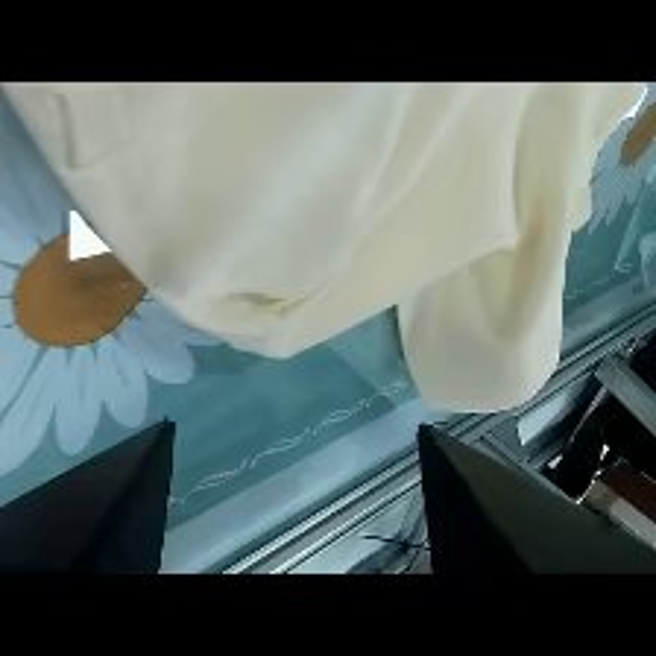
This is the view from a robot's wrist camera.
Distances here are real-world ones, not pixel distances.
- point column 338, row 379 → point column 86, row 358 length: 13 cm
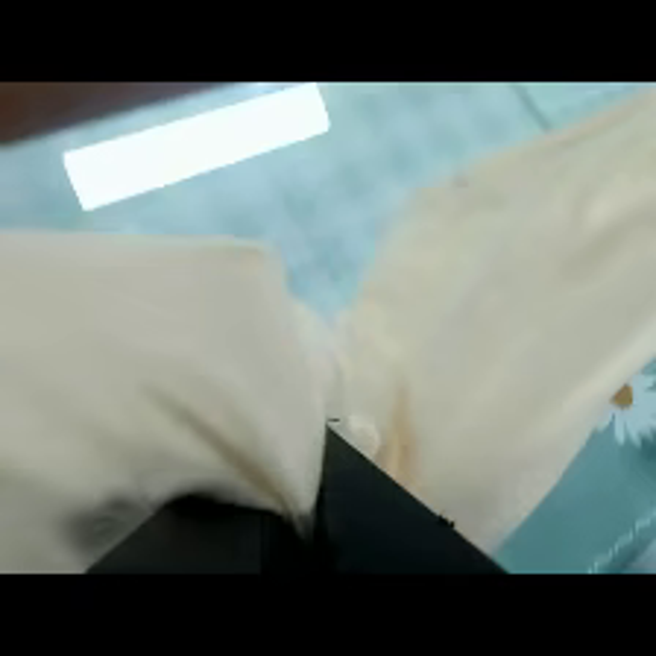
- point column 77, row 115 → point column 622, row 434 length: 66 cm
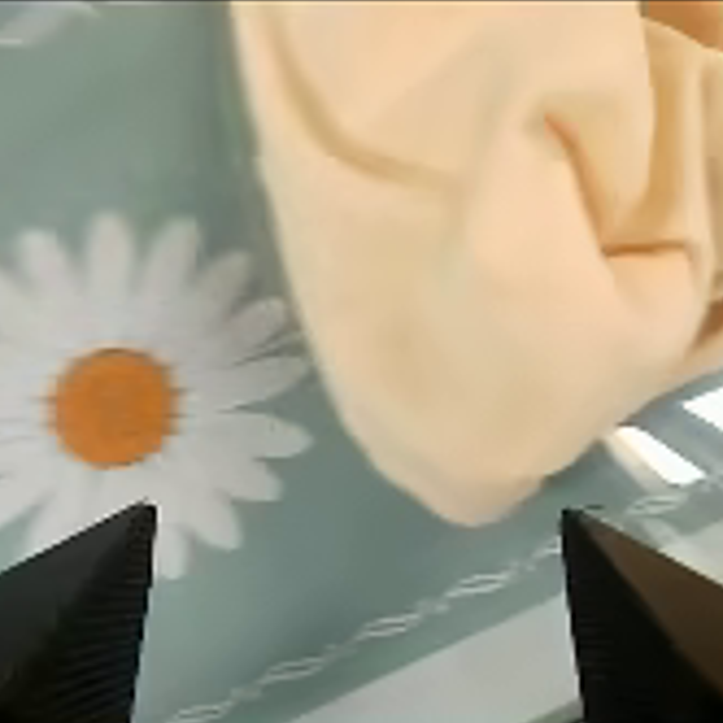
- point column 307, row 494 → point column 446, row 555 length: 6 cm
